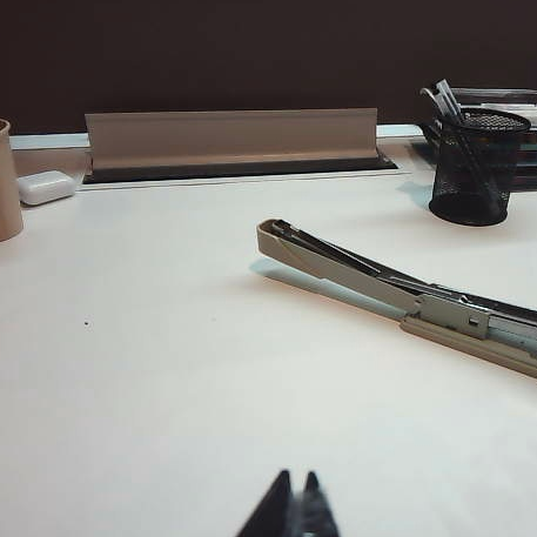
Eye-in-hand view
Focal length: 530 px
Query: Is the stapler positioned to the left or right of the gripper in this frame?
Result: Right
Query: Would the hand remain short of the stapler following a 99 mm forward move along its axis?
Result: Yes
